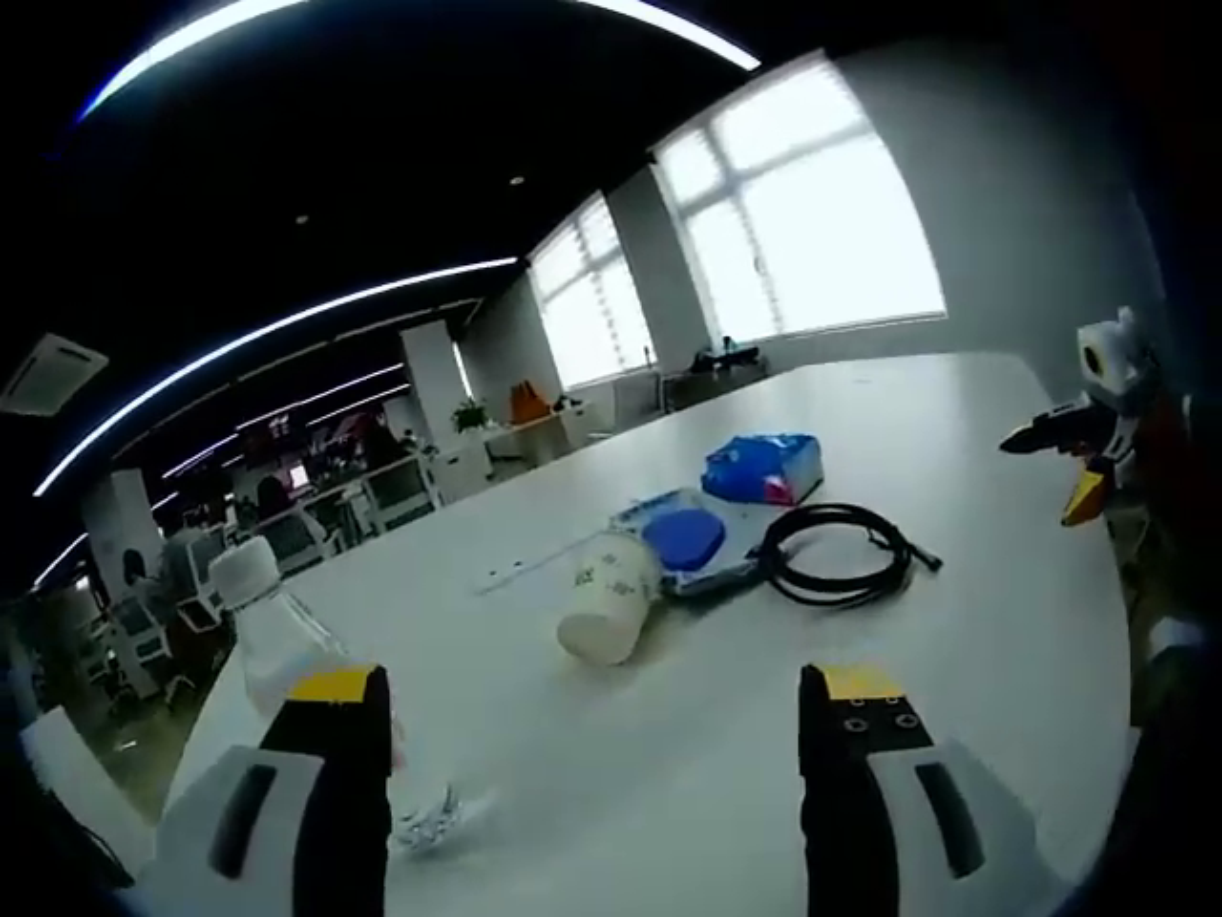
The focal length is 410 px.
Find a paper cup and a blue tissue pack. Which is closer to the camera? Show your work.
Paper cup: pixel (617, 581), depth: about 28.7 cm
Blue tissue pack: pixel (774, 469), depth: about 44.9 cm
Depths: 28.7 < 44.9
Closer to the camera: paper cup
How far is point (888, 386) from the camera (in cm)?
88.1
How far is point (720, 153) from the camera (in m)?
2.310
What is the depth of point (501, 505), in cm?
84.4
